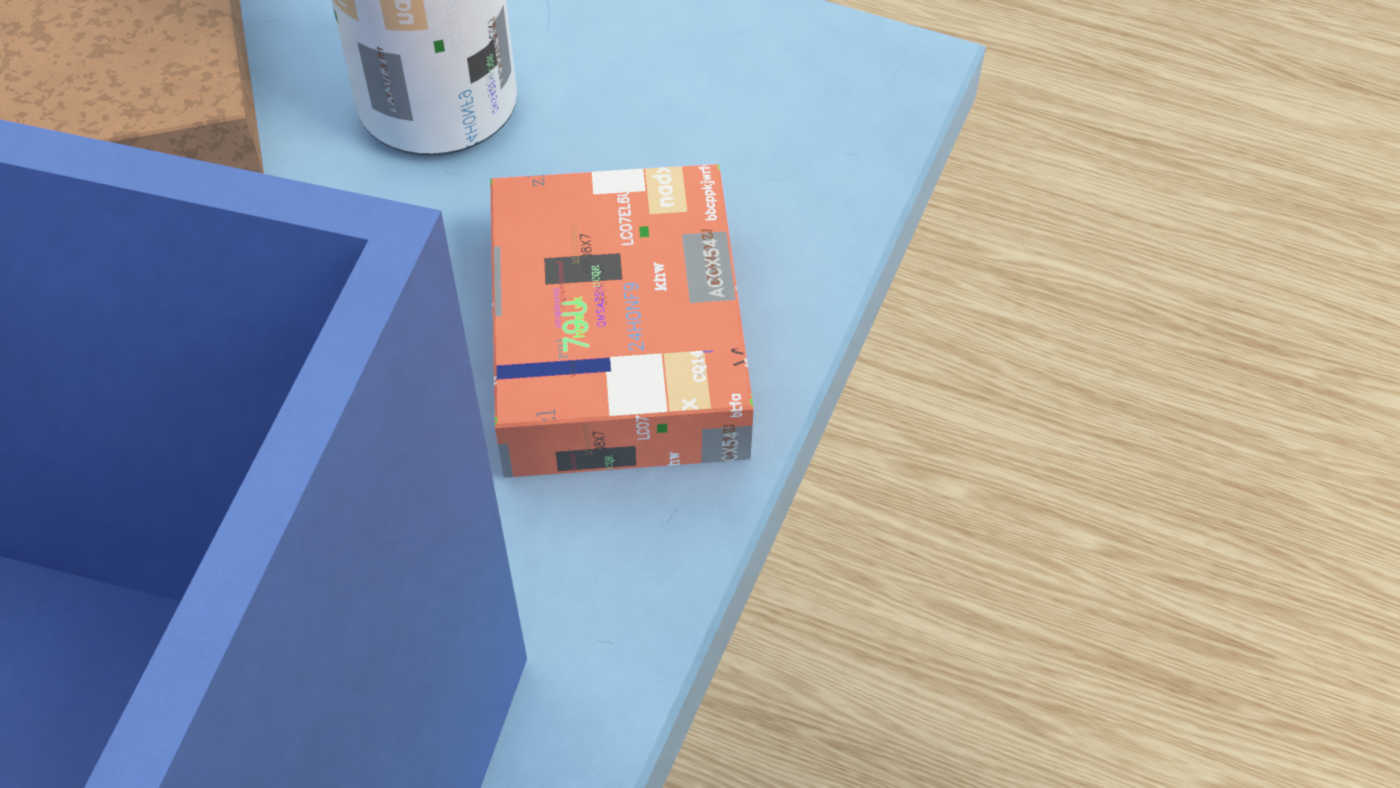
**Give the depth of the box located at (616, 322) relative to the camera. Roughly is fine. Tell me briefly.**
Depth: 42 cm.

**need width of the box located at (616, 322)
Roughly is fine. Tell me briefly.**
Maybe 7 cm.

